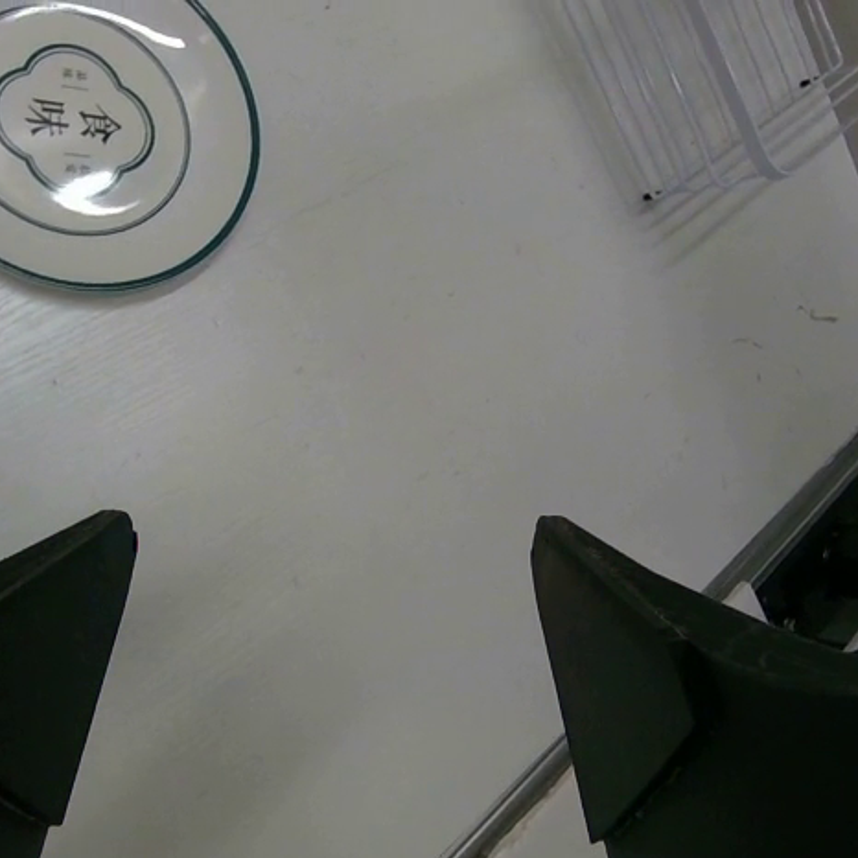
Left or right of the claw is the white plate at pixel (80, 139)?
Left
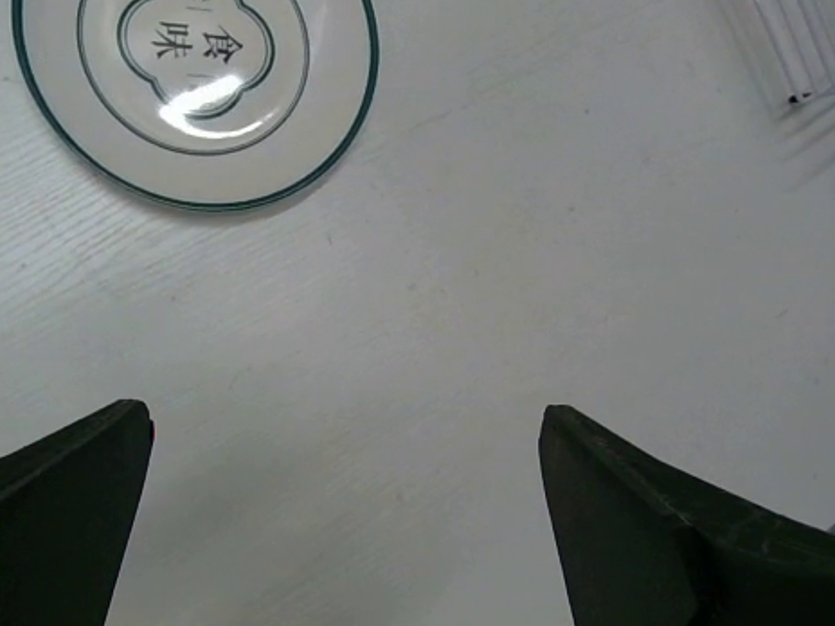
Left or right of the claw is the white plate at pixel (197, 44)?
Left
